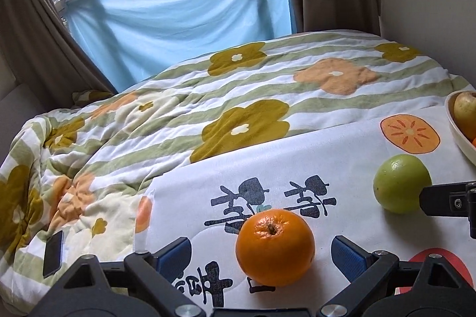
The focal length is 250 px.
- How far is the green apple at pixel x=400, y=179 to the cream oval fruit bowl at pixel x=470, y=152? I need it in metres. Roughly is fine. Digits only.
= 0.13
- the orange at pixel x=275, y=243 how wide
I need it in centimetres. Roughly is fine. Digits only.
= 6
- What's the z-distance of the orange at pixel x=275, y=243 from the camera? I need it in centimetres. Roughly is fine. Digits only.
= 16
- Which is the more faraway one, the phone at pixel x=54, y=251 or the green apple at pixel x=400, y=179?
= phone
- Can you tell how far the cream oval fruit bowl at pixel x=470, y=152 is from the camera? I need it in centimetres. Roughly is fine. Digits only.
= 20
